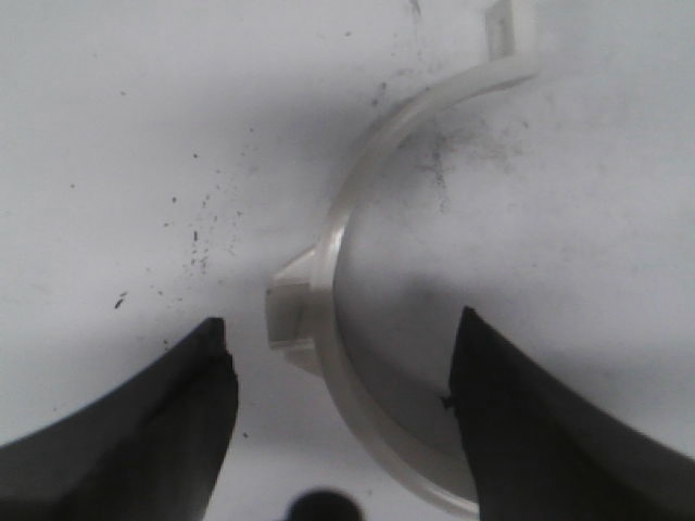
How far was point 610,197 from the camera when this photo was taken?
0.496ft

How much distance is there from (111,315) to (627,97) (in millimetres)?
157

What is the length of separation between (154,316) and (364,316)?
0.197 ft

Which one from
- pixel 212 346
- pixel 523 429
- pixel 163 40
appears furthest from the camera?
pixel 163 40

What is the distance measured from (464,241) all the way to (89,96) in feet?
0.37

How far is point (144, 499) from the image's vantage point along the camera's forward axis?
0.251 feet

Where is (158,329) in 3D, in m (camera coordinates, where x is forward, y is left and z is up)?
(0.154, 0.055, -0.027)

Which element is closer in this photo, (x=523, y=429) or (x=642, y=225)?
(x=523, y=429)

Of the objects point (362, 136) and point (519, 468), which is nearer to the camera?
point (519, 468)

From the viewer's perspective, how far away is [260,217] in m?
0.15

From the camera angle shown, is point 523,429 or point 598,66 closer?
point 523,429

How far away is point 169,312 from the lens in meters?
0.15

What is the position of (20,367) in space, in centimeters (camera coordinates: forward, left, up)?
(15.4, 9.4, -3.8)

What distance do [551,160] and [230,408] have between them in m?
0.11

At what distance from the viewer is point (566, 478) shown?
7.4 cm

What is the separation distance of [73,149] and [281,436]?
0.331 ft

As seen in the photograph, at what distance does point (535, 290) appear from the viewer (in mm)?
154

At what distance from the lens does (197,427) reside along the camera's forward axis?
9.6cm

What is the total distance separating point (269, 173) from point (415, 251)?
0.05 meters

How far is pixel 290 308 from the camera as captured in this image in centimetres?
14.4

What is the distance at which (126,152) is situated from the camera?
0.15 m

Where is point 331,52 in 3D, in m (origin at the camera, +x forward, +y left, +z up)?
(0.147, 0.005, 0.051)

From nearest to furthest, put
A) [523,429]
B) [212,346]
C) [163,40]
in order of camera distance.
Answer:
[523,429] < [212,346] < [163,40]
